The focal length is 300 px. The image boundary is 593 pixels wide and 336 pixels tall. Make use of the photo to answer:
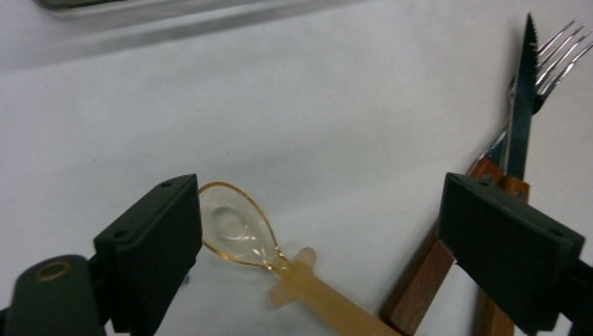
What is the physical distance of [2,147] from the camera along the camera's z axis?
12.7cm

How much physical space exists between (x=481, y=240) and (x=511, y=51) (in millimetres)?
165

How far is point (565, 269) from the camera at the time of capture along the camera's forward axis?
0.201ft

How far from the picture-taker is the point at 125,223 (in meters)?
0.07

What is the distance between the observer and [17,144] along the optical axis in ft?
0.42

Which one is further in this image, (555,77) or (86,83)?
(555,77)

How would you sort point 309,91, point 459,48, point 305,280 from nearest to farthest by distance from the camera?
1. point 305,280
2. point 309,91
3. point 459,48

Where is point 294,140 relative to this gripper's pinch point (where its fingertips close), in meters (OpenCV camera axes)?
(-0.011, -0.021, 0.037)

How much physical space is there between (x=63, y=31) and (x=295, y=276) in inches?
6.19

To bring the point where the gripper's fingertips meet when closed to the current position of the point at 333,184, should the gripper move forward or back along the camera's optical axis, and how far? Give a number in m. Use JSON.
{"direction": "forward", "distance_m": 0.036}

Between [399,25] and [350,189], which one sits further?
[399,25]

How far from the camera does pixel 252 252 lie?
0.14m

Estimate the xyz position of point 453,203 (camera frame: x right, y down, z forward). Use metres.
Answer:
(0.047, 0.010, 0.090)

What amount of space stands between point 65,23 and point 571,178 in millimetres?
281

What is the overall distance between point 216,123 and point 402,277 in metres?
0.12

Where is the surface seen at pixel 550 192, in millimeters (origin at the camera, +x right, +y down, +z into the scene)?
(144, 14, 170)

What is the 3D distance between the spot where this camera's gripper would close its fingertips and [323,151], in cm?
4.2

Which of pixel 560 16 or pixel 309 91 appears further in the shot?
pixel 560 16

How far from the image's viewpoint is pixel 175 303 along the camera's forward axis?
0.413 feet

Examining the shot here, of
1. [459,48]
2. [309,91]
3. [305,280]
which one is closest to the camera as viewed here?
[305,280]

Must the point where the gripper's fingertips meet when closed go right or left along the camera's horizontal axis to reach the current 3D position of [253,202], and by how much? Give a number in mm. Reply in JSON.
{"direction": "left", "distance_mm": 29}

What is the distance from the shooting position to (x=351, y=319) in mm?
130

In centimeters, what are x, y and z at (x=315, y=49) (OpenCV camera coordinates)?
(1.0, -6.4, 16.4)

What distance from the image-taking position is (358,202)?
150mm

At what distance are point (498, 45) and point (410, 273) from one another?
0.15 meters

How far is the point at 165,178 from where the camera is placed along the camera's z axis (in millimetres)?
136

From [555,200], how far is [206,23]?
215mm
